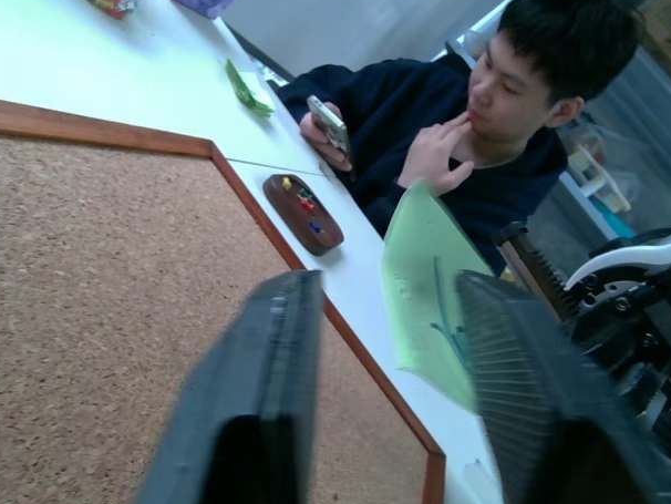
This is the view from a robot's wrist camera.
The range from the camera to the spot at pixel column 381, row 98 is 30.4 inches.
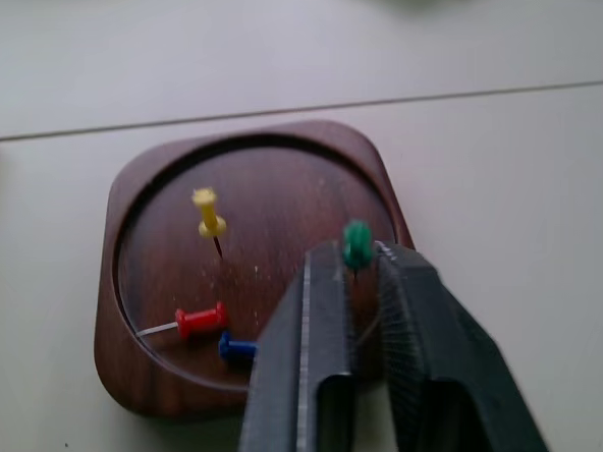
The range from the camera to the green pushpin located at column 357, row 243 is 3.8 inches.
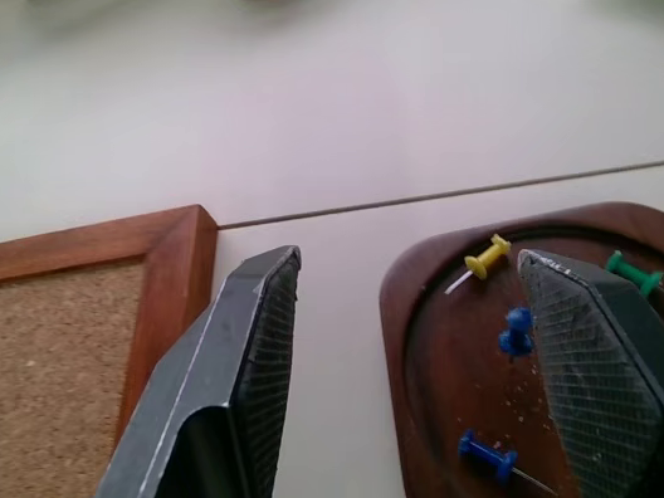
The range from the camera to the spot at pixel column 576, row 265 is 3.5 inches.
